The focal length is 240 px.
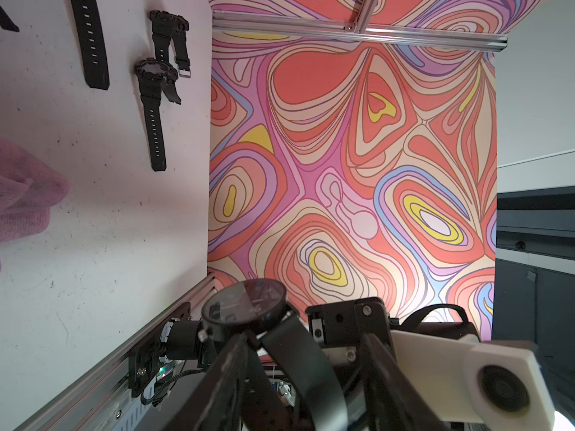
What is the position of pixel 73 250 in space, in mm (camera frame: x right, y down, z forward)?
(-223, 34, 268)

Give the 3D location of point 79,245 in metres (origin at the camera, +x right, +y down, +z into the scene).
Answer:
(-0.224, 0.031, 0.277)

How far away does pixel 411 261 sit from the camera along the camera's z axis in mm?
765

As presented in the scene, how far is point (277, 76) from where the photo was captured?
2.502 ft

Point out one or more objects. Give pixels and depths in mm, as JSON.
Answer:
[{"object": "round dark dial", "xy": [245, 307], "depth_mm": 107}, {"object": "strap", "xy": [299, 367], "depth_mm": 94}]

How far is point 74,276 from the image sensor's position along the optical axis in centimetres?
27.1

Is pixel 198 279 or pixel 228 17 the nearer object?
pixel 198 279

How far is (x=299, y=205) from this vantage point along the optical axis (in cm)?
76.4

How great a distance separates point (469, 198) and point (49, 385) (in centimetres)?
99.6

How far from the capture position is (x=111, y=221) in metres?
0.322

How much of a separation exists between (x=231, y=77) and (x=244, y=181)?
309 mm

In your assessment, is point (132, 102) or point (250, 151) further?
point (250, 151)

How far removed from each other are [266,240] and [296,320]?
0.669m

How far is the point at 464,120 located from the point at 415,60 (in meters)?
0.245

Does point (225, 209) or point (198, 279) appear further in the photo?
point (225, 209)

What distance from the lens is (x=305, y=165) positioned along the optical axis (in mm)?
762

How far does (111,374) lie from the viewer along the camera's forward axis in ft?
1.082

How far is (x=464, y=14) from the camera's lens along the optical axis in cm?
68.4
